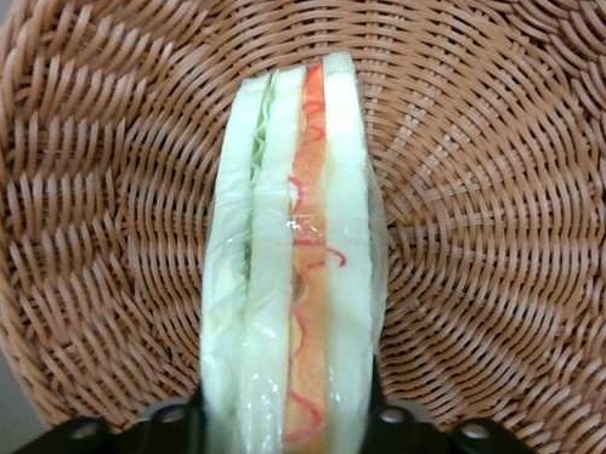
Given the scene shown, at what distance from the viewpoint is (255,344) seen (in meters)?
0.125

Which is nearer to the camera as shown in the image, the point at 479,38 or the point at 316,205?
the point at 316,205

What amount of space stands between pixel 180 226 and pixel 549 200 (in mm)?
164

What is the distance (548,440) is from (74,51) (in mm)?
249

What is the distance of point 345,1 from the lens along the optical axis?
0.628 feet

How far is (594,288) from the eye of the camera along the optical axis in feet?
0.649

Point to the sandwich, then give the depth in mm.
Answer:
(293, 293), 129 mm

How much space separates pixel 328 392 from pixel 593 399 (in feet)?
0.448

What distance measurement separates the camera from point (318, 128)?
15.2 centimetres

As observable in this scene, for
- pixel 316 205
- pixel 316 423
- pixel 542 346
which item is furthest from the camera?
pixel 542 346

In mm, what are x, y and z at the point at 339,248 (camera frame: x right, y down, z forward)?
(10, 6, 133)

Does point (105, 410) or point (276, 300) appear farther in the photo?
point (105, 410)

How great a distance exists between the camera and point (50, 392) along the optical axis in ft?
0.661

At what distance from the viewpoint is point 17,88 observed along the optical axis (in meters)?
0.177

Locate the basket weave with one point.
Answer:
(524, 170)

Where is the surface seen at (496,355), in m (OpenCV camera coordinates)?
(0.090, 0.059, 0.213)

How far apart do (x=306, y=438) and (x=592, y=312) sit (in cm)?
15.1

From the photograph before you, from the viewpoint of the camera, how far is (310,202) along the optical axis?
0.460 feet

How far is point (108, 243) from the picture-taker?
22.9 centimetres
